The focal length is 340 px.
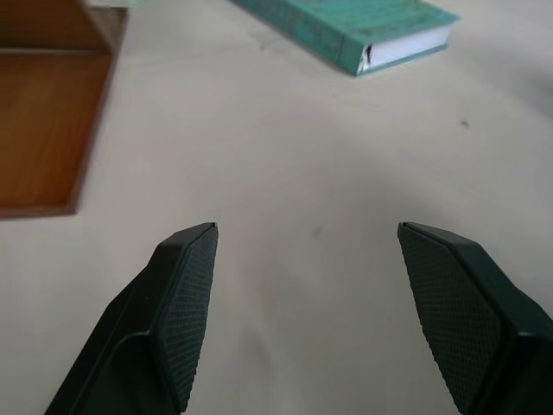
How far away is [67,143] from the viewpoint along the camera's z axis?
0.715 ft

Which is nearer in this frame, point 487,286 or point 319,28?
point 487,286

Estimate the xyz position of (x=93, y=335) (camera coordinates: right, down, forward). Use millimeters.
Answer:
(-33, 23, 60)

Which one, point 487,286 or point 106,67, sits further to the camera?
point 106,67

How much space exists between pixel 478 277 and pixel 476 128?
263 millimetres

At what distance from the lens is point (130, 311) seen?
0.205 feet

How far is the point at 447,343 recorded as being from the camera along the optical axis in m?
0.074

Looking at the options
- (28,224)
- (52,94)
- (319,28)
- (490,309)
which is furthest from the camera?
(319,28)

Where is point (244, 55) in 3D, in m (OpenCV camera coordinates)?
(-0.032, -0.148, 0.328)

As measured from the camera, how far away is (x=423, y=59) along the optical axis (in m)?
0.362

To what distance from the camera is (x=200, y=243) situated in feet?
0.281

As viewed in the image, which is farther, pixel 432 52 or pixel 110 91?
pixel 432 52

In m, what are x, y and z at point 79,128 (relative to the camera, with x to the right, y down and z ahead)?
(-0.133, -0.055, 0.228)

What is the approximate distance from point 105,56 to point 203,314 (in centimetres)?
28.8

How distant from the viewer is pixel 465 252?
0.073 meters

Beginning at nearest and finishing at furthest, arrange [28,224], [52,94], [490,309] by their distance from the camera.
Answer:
1. [490,309]
2. [28,224]
3. [52,94]

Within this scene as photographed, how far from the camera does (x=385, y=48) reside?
1.090ft

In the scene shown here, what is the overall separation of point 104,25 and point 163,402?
354 mm

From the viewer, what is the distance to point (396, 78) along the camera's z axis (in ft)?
1.077

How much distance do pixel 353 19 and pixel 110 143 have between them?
25.8 cm

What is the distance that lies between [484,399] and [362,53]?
1.010 feet

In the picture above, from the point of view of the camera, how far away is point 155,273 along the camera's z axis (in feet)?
0.230

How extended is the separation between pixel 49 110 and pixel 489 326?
0.922ft
